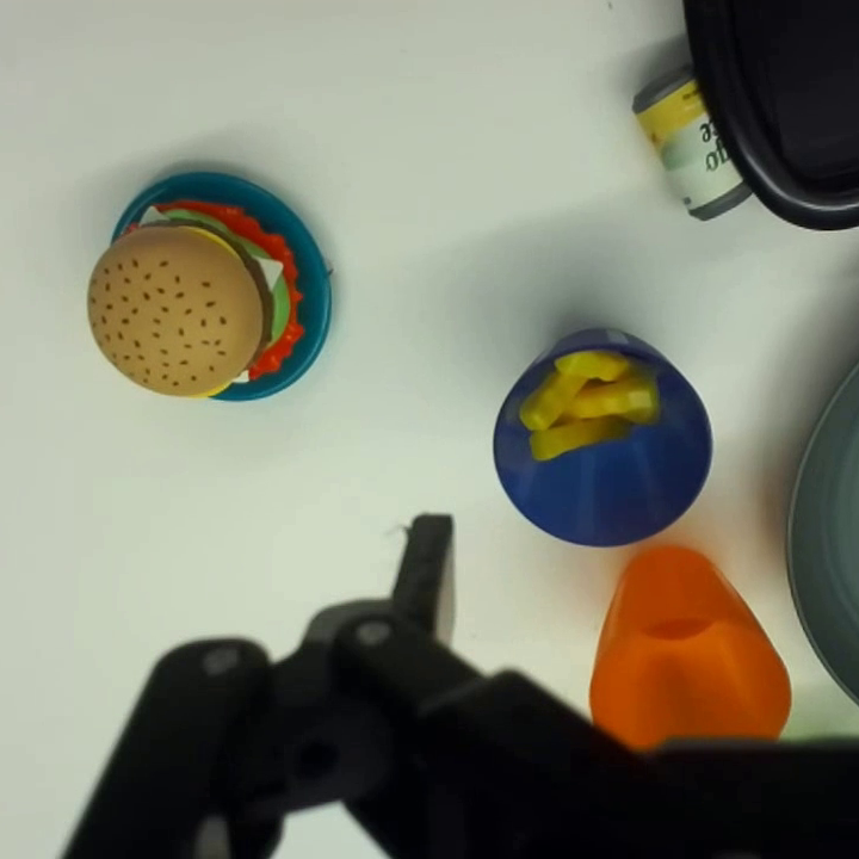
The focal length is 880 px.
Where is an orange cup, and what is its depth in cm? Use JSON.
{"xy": [685, 657], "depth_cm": 41.8}
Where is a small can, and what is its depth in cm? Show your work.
Position in the image: (693, 143)
Edges: (655, 81), (722, 212)
Apparent size = √((722 − 655)² + (212 − 81)²) = 147 px
Physical size ≈ 5.4 cm
Depth = focal length × physical size / apparent size = 880 × 5.4 / 147 = 32.3 cm
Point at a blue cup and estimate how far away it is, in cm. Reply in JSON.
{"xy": [616, 490], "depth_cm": 35.6}
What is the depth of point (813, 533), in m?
0.373
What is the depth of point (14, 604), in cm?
46.0
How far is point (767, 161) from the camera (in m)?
0.322
